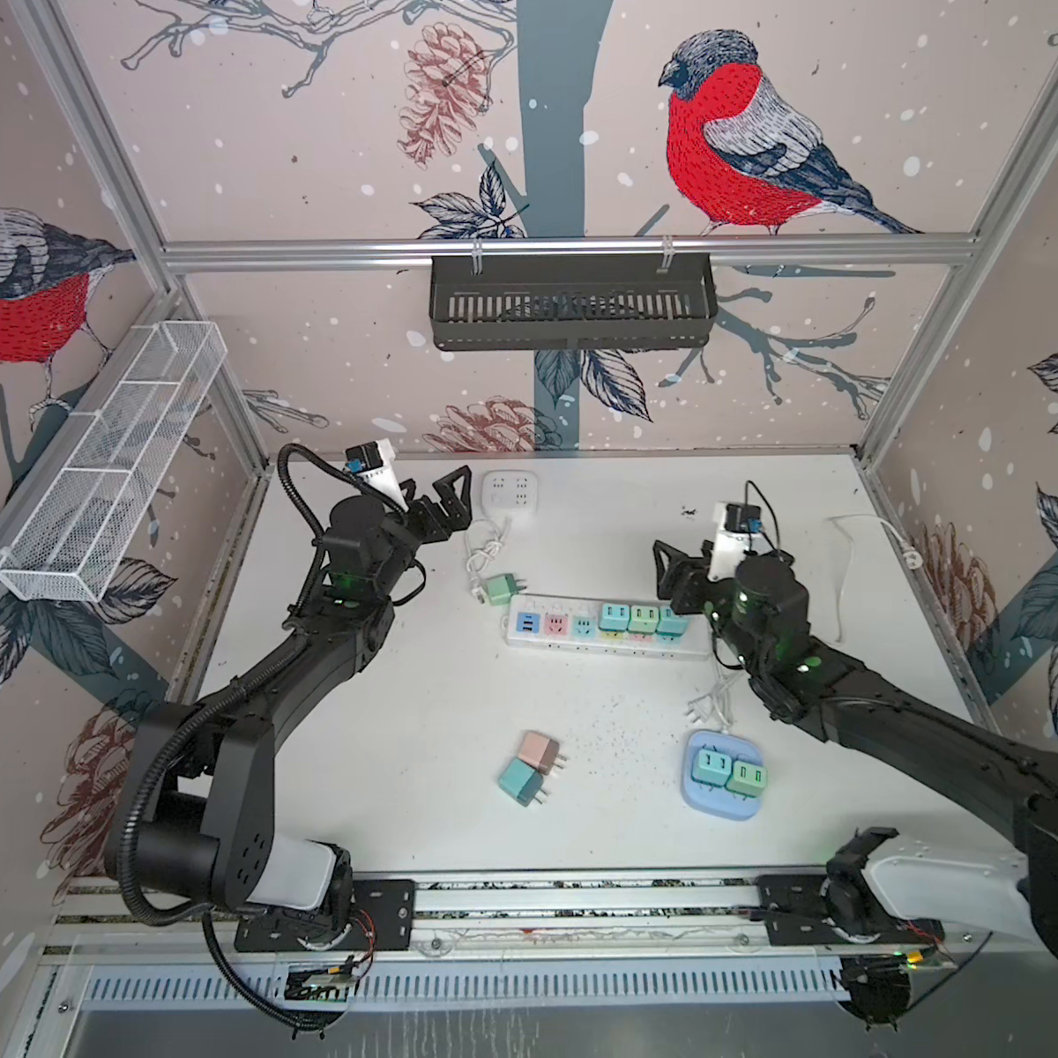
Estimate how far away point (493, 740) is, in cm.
88.6
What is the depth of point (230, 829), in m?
0.432
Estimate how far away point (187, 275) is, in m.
0.992
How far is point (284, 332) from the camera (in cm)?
107.6
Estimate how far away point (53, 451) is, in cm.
74.1
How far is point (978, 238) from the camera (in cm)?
92.3
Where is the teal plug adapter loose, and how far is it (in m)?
(712, 767), 0.788 m
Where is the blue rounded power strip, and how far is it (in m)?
(718, 800), 0.806 m
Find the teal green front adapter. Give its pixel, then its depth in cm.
(517, 778), 83.5 cm
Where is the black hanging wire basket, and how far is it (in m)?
(477, 302), 0.958 m
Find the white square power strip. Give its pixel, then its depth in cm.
(512, 491), 114.7 cm
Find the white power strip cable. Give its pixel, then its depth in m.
(911, 559), 1.108 m
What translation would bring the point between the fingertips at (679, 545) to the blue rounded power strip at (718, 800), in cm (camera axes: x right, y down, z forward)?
4.3, 32.0, -3.0
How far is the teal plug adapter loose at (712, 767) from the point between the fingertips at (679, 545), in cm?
27.6
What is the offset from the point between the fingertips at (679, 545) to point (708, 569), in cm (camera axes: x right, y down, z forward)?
1.0, 2.2, -10.1
